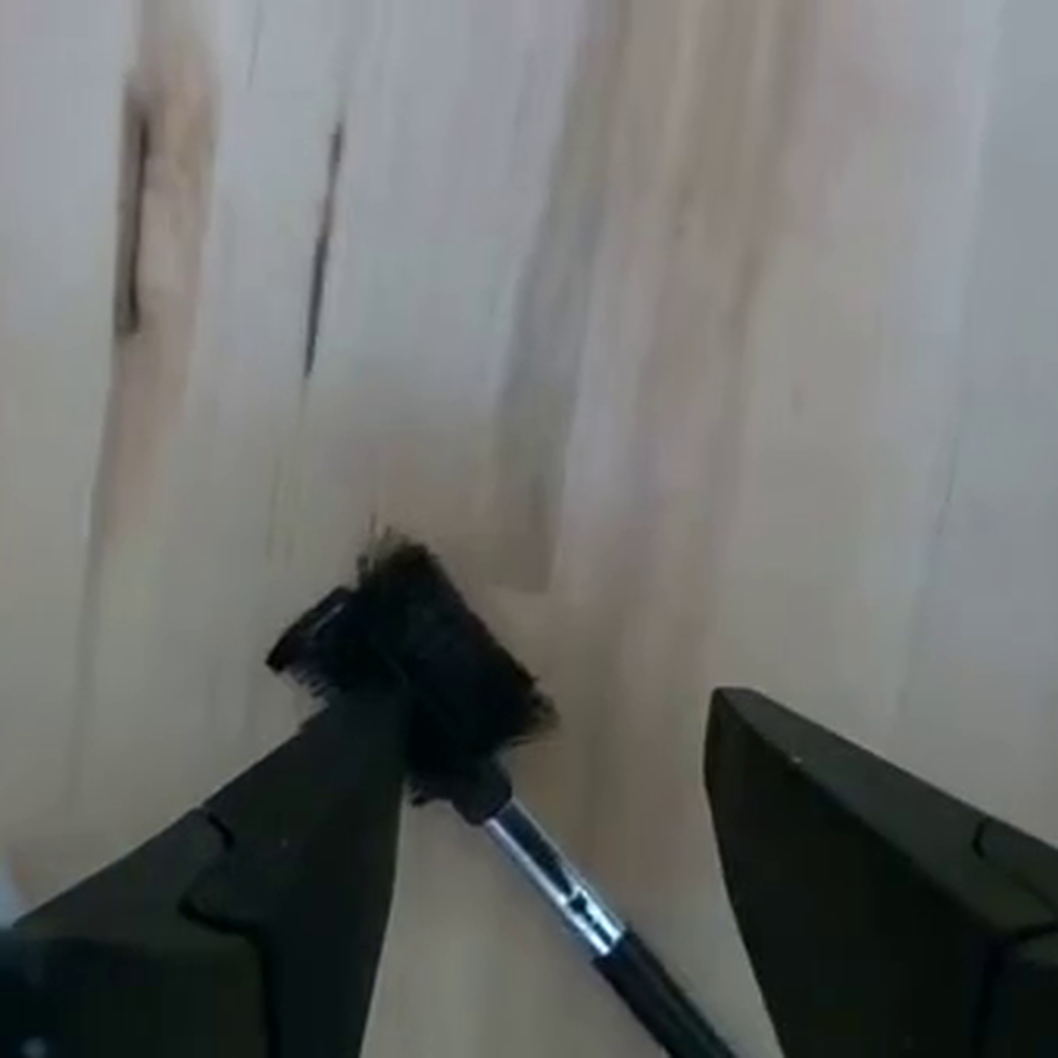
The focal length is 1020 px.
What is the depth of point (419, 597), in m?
0.113
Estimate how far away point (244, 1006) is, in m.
0.055
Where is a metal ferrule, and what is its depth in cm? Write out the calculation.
Location: (513, 828)
Endpoints: (501, 812), (613, 946)
Apparent size = √((613 - 501)² + (946 - 812)²) = 175 px
True size ≈ 2.1 cm
Depth = focal length · true size / apparent size = 1020 · 2.1 / 175 = 12.2 cm
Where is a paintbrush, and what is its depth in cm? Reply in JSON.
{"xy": [388, 641], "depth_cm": 11.2}
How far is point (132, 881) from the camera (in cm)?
6.5
